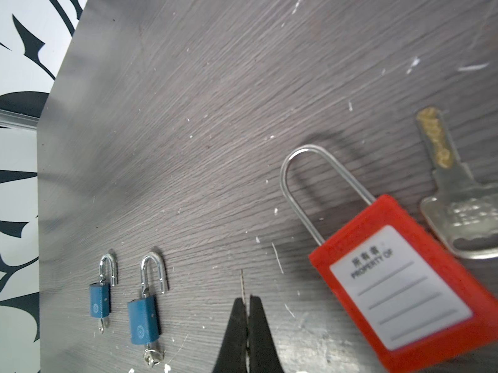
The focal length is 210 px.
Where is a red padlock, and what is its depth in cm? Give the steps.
Pixel: (423, 311)
Opposite edges: (342, 304), (420, 225)
Size in the image = √((420 − 342)² + (304 − 225)²) = 111 px
True size ≈ 3.8 cm
Depth = focal length × true size ÷ size in the image = 210 × 3.8 ÷ 111 = 7.2 cm
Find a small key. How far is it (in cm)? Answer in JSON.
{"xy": [471, 211], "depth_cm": 7.4}
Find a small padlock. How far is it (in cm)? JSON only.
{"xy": [141, 307], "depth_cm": 18.9}
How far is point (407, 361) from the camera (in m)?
0.068
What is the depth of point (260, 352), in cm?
6.3
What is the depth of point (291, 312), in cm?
11.4
